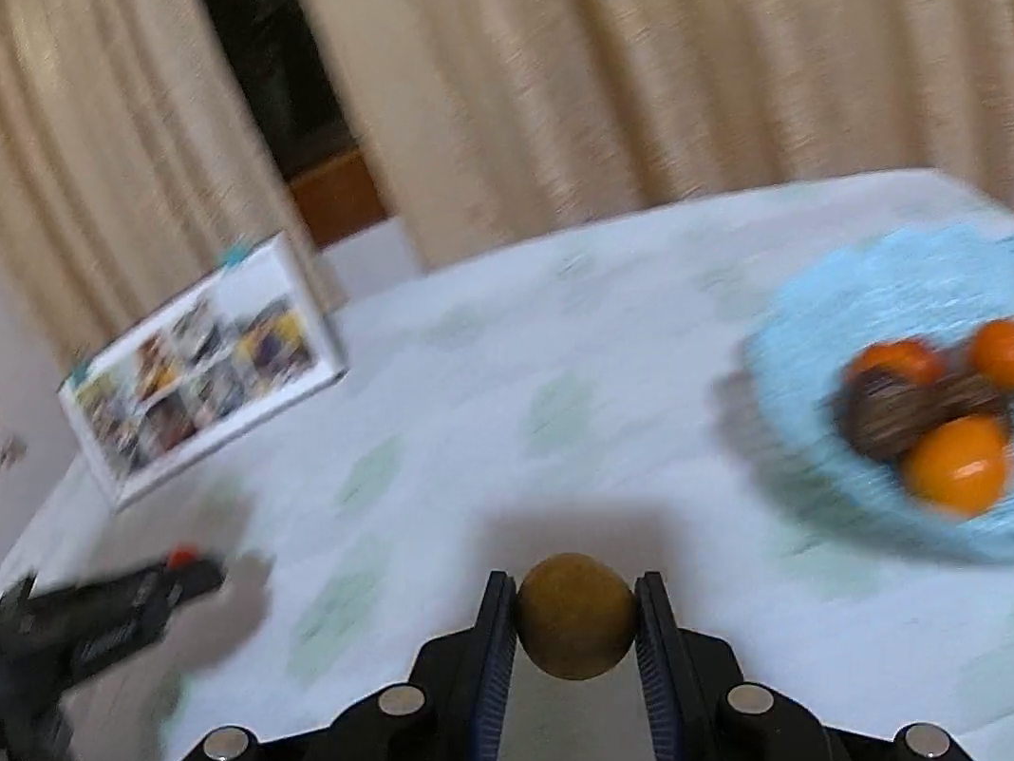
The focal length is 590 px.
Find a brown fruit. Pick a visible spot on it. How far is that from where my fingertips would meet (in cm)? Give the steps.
Where the fingertips would meet: pixel (574, 607), depth ≈ 12.9 cm
Brown fruit: pixel (573, 600), depth ≈ 10.9 cm
Forward = object depth − fingertip depth = 10.9 − 12.9 = -2.0 cm
Right of the fingertips ≈ 0.0 cm
Down from the fingertips ≈ -0.7 cm
Distance = √(forward² + right² + down²) = √((-2.0)² + 0.0² + (-0.7)²) = 2.1 cm
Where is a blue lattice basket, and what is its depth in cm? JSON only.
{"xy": [910, 283], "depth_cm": 26.0}
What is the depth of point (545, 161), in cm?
61.6
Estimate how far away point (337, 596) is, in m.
0.272
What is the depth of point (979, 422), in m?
0.175
